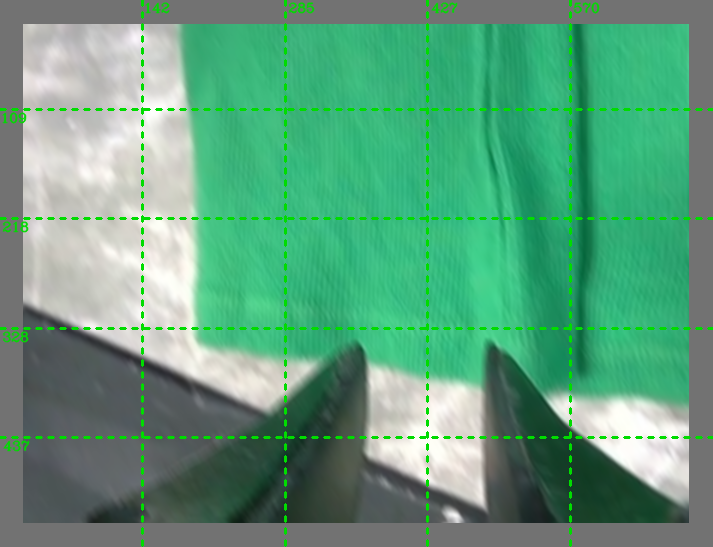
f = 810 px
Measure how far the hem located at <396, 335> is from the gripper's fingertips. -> 3.4 inches
